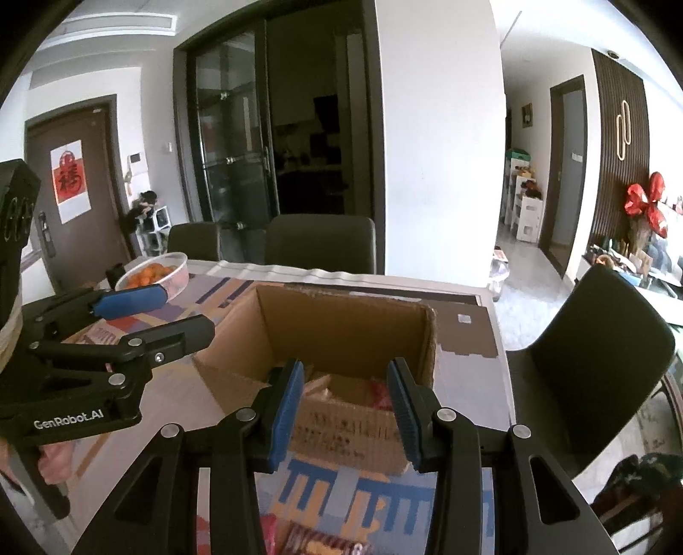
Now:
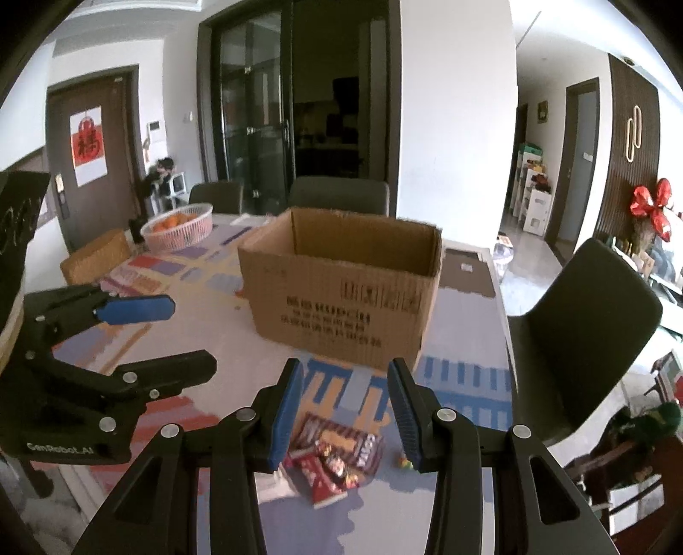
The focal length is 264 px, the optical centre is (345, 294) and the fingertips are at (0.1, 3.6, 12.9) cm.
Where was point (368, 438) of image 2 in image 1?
[355, 547]
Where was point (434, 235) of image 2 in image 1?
[426, 318]
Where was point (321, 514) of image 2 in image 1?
out of view
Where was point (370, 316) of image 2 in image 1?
[349, 439]
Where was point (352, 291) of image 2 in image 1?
[325, 421]
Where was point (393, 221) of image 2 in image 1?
[376, 300]
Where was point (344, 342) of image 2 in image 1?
[324, 451]
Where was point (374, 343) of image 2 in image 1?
[357, 455]
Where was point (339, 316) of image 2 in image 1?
[314, 434]
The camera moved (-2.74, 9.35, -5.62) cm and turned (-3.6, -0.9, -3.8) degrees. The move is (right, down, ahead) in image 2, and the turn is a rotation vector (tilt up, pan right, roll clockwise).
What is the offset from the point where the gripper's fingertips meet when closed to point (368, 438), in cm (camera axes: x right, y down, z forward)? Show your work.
In image 1: (355, 547)
Lens distortion: too large to triangulate
Depth by eye ~ 24.3 cm
Right of the camera ~ 2.4 cm
Down from the camera ~ 14.9 cm
Offset = (right, down, depth) - fingertips = (2.4, 14.9, 24.3) - (0.1, 3.6, 12.9) = (2.3, 11.3, 11.4) cm
Between the fingers? no
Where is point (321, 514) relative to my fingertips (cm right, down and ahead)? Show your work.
In image 1: out of view, so can't triangulate
Depth by eye ~ 18.0 cm
Right of the camera ~ -2.2 cm
Down from the camera ~ 20.4 cm
Offset = (right, down, depth) - fingertips = (-2.2, 20.4, 18.0) - (0.1, 3.6, 12.9) = (-2.3, 16.8, 5.1) cm
Between the fingers? no
